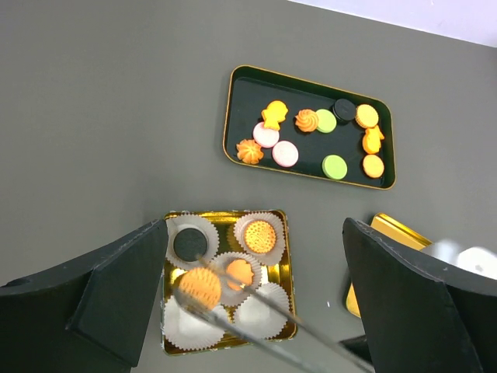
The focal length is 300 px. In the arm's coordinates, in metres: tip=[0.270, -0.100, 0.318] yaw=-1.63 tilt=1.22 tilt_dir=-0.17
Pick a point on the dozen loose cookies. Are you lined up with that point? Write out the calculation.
Dozen loose cookies: pixel (284, 153)
Spot straight below the gripper: (195, 268)
Offset right in the image ~ 0.135 m
Offset up in the image ~ 0.187 m
Image right, in the arm's axes = (cos(yaw), sin(yaw)) = (cos(-1.63), sin(-1.63)) = (-0.059, -0.998)
Image up, in the arm's axes = (-sin(yaw), cos(yaw)) = (0.998, -0.059)
Move = offset right * image right + offset up * image up = 0.135 * (-0.059, -0.998) + 0.187 * (0.998, -0.059) = (0.179, -0.146) m
New position = tip + move = (0.270, -0.100) + (0.179, -0.146) = (0.449, -0.246) m
Distance to move = sqrt(0.179**2 + (-0.146)**2) = 0.231 m
Lined up (within 0.02 m)? 0.231 >= 0.02, so no
